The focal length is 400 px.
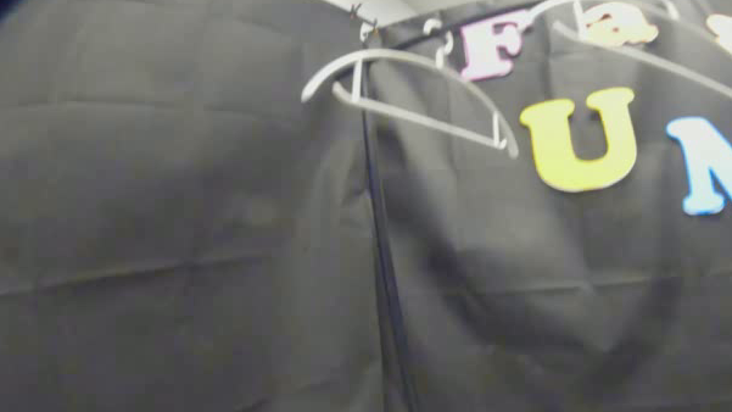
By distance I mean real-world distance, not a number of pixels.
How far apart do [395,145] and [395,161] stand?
6.1cm

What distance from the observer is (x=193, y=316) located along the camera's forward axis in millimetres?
759

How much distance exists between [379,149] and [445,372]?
815 millimetres

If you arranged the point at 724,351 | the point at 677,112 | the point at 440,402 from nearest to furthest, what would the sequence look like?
1. the point at 724,351
2. the point at 677,112
3. the point at 440,402

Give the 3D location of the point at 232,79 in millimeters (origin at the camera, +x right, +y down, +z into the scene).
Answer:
(-401, -425, 1036)

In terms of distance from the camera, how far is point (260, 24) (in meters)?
1.180

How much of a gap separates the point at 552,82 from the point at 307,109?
0.761 metres

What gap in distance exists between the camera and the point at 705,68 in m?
0.773

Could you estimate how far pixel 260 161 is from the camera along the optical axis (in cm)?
103.3

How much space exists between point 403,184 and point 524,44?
690mm

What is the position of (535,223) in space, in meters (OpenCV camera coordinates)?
(0.443, 0.042, 0.960)

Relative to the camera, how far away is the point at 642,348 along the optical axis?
0.724 metres

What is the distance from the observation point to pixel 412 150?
46.66 inches

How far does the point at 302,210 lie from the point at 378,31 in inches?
40.67

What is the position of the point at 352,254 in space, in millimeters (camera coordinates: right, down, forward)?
(-41, 160, 1157)

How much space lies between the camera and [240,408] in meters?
0.739

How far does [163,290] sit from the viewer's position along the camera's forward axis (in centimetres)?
73.1

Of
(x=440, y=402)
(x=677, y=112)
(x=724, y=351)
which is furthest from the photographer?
(x=440, y=402)

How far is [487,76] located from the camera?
120.0cm

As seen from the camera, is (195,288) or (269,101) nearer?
(195,288)

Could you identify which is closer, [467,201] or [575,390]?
[575,390]

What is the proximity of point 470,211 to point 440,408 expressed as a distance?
2.220ft
